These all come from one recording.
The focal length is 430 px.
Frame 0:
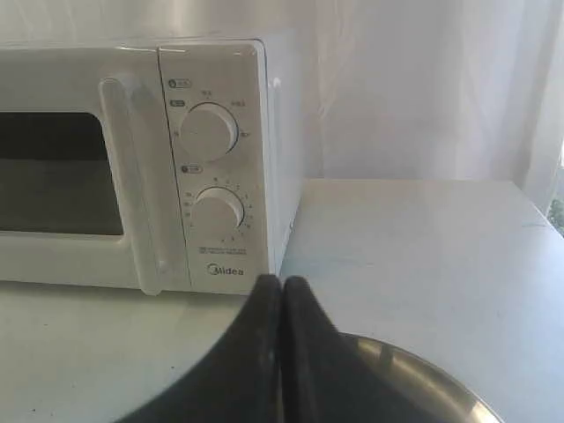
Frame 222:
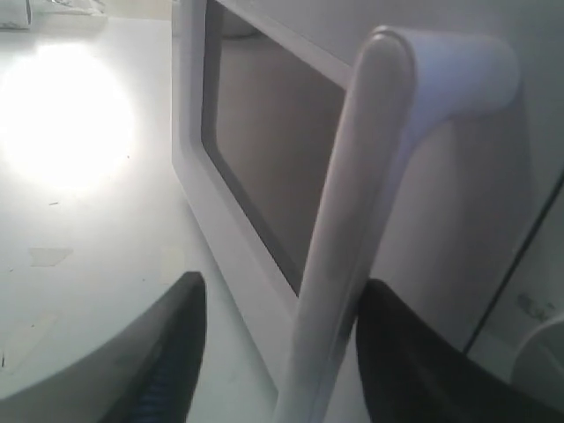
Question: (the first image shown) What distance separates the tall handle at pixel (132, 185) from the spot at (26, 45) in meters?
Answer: 0.146 metres.

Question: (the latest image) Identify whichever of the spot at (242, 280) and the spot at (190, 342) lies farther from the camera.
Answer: The spot at (242, 280).

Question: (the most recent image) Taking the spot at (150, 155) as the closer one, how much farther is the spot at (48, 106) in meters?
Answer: 0.084 metres.

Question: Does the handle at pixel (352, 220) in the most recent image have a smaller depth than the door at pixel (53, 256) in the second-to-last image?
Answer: Yes.

